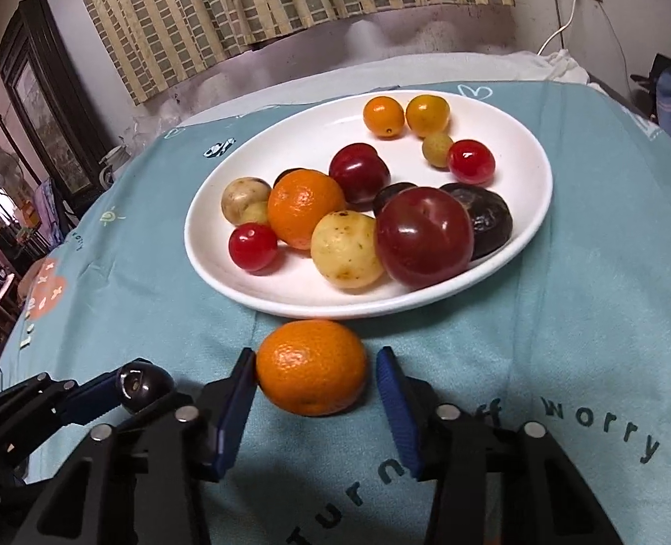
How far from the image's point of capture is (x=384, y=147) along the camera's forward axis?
24.6 cm

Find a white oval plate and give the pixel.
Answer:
[525,163]

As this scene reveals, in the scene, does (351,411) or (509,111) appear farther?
(509,111)

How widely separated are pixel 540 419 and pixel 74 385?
8.21 inches

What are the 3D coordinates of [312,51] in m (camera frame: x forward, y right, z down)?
(0.835, -0.067, -0.754)

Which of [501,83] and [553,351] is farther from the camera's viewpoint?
[501,83]

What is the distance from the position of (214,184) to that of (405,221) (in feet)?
0.613

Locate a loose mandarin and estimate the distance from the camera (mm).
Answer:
[311, 366], 102 mm

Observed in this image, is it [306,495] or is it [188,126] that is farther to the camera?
[188,126]

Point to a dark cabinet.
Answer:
[46, 99]

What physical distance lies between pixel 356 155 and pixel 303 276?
0.262ft

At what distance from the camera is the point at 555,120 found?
0.199m

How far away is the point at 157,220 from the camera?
293 millimetres

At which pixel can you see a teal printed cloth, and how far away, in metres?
(570, 351), 0.102 metres

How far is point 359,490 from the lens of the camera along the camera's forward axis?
0.315 ft

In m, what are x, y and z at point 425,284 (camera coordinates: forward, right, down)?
(0.115, 0.035, 0.005)

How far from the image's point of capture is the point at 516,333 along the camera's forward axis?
0.385 feet

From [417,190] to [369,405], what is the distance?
0.091 meters

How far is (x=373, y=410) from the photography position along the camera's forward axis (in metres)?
0.118

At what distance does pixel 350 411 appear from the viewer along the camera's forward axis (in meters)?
0.120

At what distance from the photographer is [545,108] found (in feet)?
0.704
